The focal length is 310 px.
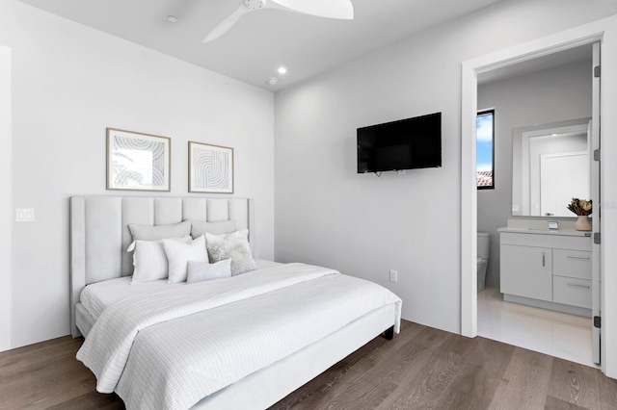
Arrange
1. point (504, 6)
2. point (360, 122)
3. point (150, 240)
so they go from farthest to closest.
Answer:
point (360, 122) → point (150, 240) → point (504, 6)

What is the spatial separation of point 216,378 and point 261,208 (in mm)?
3026

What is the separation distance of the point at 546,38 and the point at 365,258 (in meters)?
2.43

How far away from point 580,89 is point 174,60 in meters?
4.56

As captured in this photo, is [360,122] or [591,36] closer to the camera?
[591,36]

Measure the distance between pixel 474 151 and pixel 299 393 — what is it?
2.34 metres

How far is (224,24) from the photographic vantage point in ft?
7.27

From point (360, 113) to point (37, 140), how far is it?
3.05m

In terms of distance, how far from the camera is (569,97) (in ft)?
11.6

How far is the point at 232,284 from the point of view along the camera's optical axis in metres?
2.42

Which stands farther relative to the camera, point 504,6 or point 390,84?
point 390,84

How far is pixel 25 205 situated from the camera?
8.30 ft

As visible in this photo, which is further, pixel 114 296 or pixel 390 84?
pixel 390 84

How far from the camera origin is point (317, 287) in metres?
2.43

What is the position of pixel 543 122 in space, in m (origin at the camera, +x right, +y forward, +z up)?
(2.86, 3.75, 1.00)

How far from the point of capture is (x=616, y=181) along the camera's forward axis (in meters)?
2.04

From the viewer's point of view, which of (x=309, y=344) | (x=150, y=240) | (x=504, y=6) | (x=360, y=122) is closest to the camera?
(x=309, y=344)

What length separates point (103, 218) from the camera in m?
2.79

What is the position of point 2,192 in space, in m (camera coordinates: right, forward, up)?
(-2.40, 2.41, 0.10)

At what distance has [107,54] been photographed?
2.95 metres

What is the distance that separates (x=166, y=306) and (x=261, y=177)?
2.65 metres

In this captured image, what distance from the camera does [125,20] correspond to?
8.96 feet

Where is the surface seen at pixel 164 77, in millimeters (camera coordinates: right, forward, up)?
(-1568, 3346, 1390)
